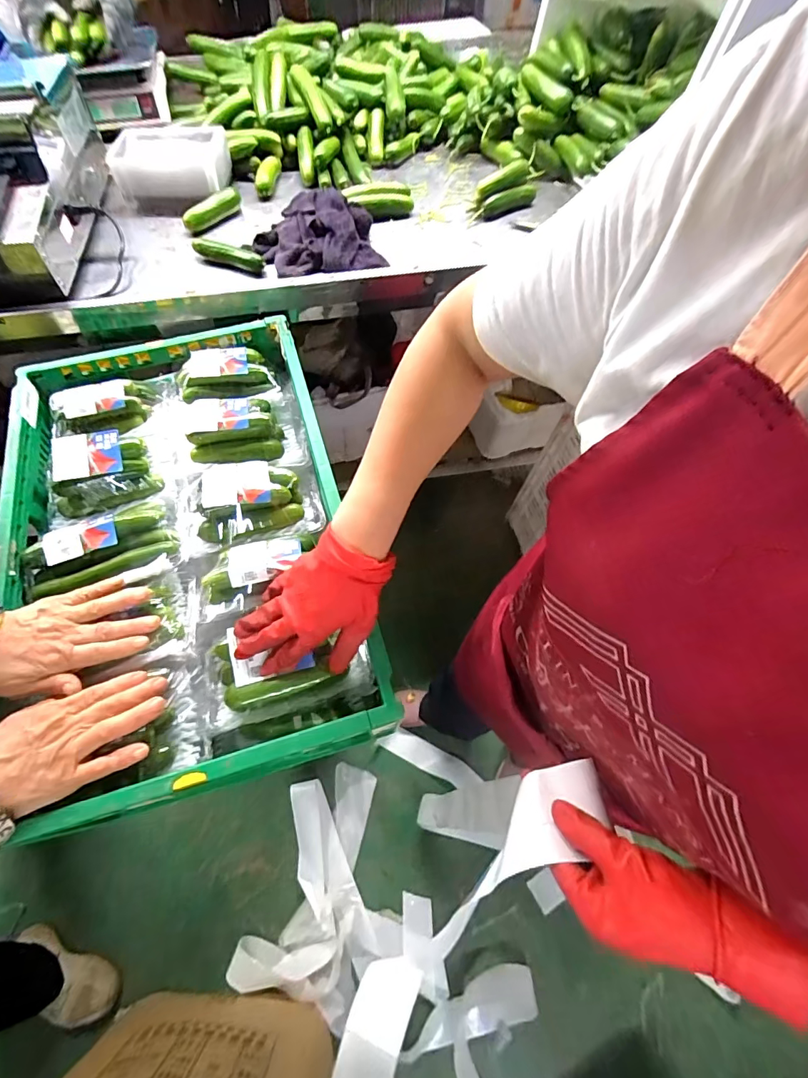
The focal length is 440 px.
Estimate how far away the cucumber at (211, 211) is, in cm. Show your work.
Edges: (184, 227), (240, 196)
True size ≈ 11.3 cm
Size in pixels = sqrt((240 - 184)^2 + (227 - 196)^2) = 64 px
Depth = focal length * true size / size in pixels = 440 * 11.3 / 64 = 77.7 cm
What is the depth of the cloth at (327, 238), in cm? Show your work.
Edges: (254, 238), (371, 227)
True size ≈ 19.1 cm
Size in pixels = sqrt((371 - 254)^2 + (238 - 227)^2) = 118 px
Depth = focal length * true size / size in pixels = 440 * 19.1 / 118 = 71.2 cm
